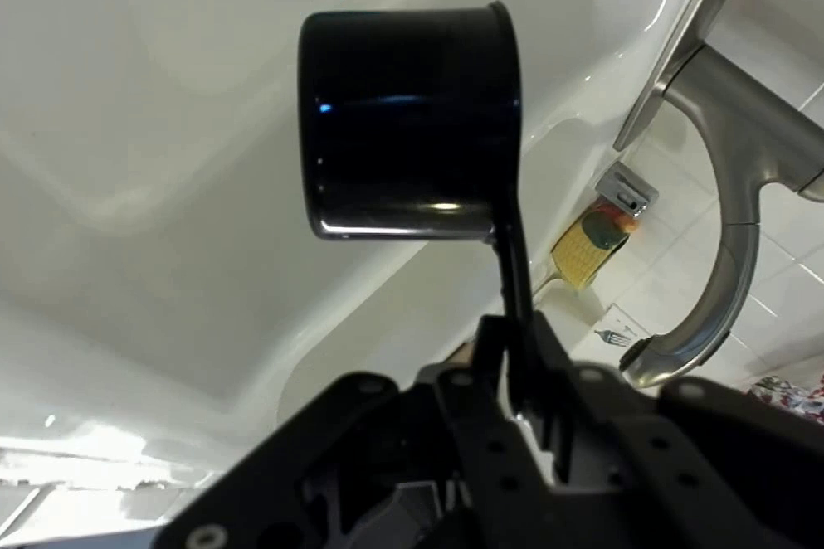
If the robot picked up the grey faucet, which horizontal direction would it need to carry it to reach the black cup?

left

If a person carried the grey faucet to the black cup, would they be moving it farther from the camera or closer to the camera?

closer

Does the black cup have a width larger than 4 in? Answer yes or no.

no

